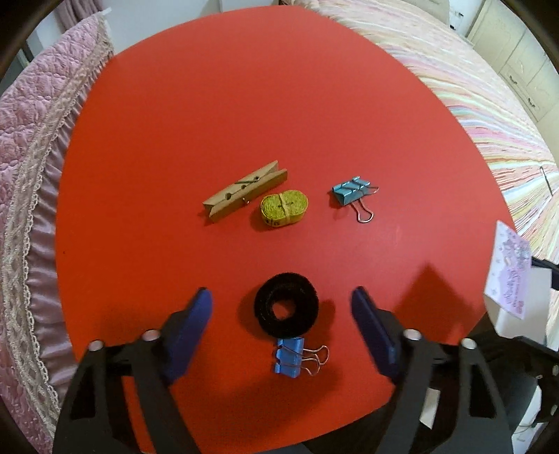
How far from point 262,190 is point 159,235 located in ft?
0.275

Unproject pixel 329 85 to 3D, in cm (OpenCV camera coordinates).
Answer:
(5.3, -16.7, 19.0)

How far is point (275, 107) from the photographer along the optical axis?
176 mm

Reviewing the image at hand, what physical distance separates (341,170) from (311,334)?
4.81 inches

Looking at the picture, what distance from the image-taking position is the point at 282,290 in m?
0.121

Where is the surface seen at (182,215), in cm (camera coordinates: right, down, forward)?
(-7.3, -1.5, 14.5)

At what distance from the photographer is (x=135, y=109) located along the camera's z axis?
180mm

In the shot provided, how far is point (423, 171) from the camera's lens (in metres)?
0.164

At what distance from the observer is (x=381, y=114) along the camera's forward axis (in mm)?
181

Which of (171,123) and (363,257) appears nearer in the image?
(363,257)

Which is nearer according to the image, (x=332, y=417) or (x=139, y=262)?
(x=332, y=417)

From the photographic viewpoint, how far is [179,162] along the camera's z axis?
0.158 m

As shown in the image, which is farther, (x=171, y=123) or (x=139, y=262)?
(x=171, y=123)

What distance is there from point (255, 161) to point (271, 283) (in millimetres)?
94

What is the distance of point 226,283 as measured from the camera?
0.134 metres

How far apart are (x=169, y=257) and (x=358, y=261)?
0.433 feet

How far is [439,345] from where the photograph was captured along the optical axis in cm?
6.3

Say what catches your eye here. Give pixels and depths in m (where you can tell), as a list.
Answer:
- folded yellow tape [285,207]: 0.134 m
- light-blue binder clip [351,190]: 0.142 m
- wooden clothespin [245,190]: 0.138 m
- black ring [287,305]
- red table [245,105]: 0.177 m
- blue binder clip [289,357]: 0.116 m
